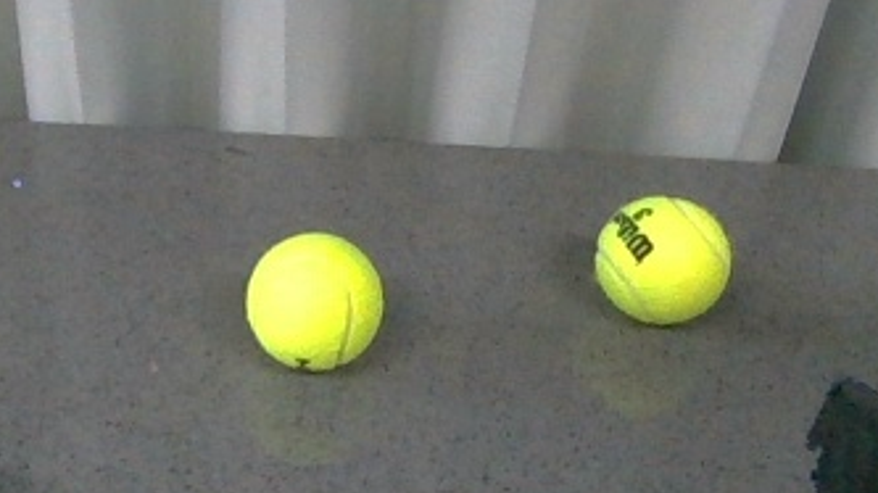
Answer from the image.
Q: Does the tennis ball at (317, 293) have a width larger than 90 millimeters?
A. Yes
B. No
A: B
Q: Range to the tennis ball at (317, 293)?
A. 497 millimeters
B. 308 millimeters
C. 802 millimeters
D. 191 millimeters
A: A
